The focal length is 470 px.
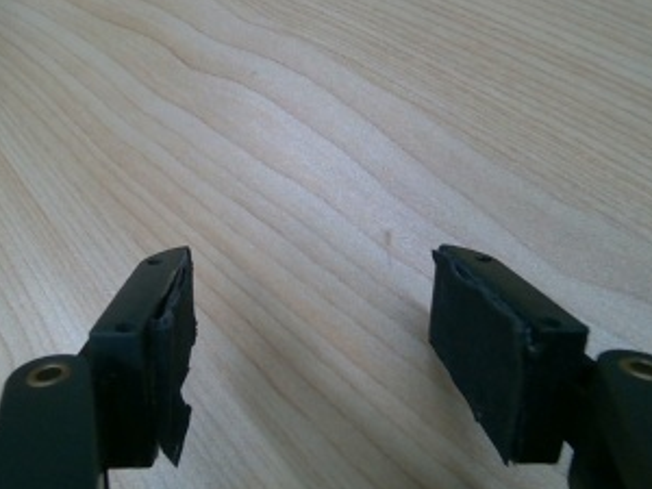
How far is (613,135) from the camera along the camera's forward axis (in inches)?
5.32

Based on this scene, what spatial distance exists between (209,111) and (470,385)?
0.373 ft

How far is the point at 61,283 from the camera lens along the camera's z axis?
12.7 cm

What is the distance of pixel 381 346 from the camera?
11.4 cm

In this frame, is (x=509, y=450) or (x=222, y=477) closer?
(x=509, y=450)

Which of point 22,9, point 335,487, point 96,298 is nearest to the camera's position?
point 335,487

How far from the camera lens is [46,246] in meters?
0.133

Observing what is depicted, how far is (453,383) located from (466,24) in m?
0.114

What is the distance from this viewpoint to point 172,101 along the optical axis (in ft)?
0.507

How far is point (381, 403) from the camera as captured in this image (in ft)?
0.357

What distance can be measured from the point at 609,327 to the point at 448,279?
0.048 meters

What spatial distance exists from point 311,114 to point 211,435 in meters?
0.096

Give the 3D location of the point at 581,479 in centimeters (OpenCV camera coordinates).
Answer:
(3.6, 3.3, 7.0)

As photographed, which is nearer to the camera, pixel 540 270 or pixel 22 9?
pixel 540 270

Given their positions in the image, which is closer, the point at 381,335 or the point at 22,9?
the point at 381,335

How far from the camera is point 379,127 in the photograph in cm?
14.3

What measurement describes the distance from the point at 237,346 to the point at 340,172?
0.186 feet

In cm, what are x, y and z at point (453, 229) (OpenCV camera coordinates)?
(3.2, -0.4, 12.7)

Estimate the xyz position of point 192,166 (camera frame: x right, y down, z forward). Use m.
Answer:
(-0.041, -0.024, 0.142)

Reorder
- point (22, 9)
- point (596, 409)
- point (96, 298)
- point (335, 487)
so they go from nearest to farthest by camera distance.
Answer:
point (596, 409), point (335, 487), point (96, 298), point (22, 9)

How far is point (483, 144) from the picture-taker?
0.137 metres

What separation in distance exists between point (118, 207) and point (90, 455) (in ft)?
0.335

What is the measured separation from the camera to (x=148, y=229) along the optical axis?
13.3cm
